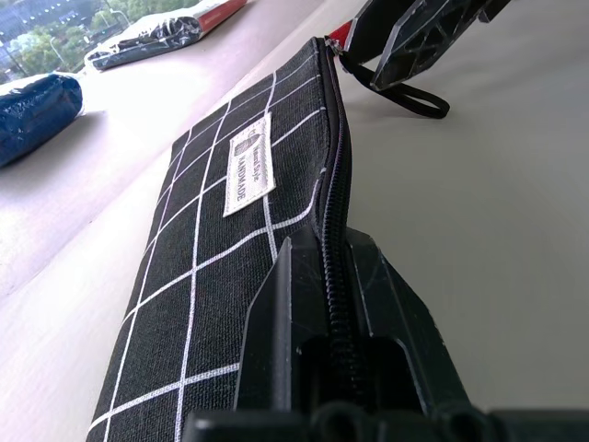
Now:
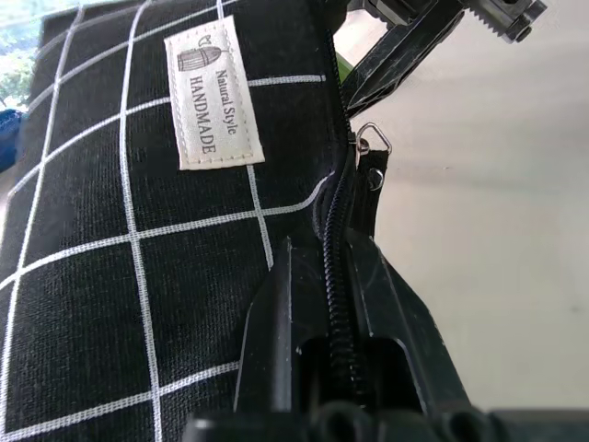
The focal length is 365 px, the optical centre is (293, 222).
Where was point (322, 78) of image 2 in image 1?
moved
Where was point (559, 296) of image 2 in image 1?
out of view
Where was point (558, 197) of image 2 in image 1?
out of view
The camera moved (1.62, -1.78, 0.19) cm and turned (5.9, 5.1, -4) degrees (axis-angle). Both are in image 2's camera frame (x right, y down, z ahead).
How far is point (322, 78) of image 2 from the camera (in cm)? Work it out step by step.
Same point in image 1: it moved, so can't triangulate
Depth by eye ≈ 11.7 cm
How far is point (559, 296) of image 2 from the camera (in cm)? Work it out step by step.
Same point in image 1: out of view, so can't triangulate
Depth by eye ≈ 12.6 cm
